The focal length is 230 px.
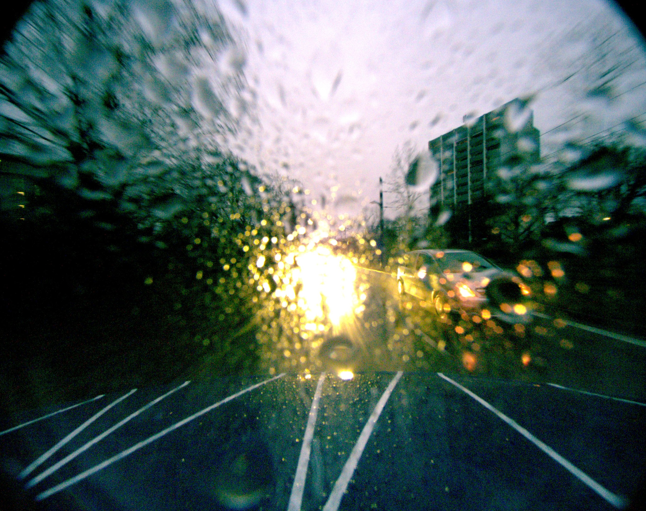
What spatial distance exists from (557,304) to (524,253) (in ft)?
98.1

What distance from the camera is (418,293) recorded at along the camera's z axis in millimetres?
6199

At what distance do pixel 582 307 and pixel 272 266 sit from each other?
18149 millimetres

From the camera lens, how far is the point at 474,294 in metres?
5.19

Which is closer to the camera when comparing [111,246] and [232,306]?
[232,306]

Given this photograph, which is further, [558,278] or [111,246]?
[558,278]

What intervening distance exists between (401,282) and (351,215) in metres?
28.2

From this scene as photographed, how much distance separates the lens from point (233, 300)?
7.73 meters

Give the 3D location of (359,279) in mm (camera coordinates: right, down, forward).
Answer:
(2342, 1443, 15080)

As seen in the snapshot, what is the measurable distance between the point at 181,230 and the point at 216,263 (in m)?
3.13

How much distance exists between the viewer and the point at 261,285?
1167 cm

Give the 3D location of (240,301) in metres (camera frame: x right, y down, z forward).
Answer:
(-2.78, 1.44, 7.50)

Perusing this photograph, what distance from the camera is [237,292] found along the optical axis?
9117 millimetres

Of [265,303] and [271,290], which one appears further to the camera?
[271,290]

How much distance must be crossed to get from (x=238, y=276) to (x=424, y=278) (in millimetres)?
9760

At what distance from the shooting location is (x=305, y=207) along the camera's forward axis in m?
36.7

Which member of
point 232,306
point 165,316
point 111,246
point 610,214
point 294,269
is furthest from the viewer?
point 610,214

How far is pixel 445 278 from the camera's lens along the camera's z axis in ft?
18.6

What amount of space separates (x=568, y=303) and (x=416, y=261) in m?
4.15

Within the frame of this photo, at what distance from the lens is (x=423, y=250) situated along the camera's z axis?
5604cm

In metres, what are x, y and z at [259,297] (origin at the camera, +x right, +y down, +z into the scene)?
(-2.47, 1.50, 8.61)

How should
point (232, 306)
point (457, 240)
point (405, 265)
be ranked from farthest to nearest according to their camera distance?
point (457, 240), point (405, 265), point (232, 306)

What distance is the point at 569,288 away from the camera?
871 centimetres
